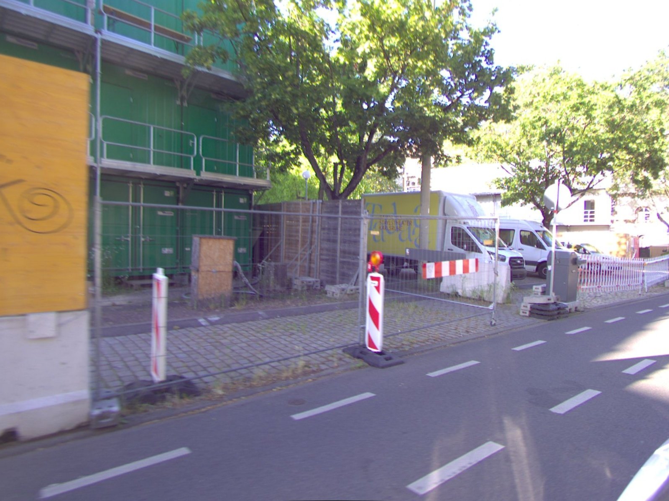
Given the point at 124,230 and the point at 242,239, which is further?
the point at 242,239

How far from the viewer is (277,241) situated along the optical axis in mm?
14133

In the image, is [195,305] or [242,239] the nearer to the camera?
[195,305]

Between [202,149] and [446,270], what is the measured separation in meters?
8.58

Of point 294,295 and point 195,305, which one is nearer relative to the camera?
point 195,305

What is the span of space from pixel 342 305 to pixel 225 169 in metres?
6.27

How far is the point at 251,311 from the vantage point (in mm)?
8397

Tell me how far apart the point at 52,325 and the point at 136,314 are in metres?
1.36

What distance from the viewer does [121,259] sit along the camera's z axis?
11063 millimetres

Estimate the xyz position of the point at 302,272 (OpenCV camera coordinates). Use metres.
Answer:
(-1.00, 0.67, 13.02)

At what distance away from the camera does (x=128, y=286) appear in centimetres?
1067

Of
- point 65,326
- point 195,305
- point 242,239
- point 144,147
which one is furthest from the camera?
point 242,239

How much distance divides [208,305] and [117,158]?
4234 mm

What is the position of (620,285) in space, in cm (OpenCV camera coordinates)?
(869, 103, 1261)

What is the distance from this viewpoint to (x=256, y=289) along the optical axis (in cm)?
1128

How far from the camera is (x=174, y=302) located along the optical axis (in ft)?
29.6

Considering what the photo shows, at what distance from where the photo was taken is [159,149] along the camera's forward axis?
10517mm

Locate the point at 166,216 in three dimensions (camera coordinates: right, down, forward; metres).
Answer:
(-4.81, -0.95, 11.86)

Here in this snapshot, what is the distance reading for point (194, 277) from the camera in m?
8.78

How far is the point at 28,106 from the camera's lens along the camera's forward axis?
11.2ft

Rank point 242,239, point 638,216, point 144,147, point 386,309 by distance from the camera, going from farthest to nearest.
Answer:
point 638,216
point 242,239
point 144,147
point 386,309

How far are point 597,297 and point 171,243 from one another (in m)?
12.7

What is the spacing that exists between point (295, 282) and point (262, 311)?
10.5 ft
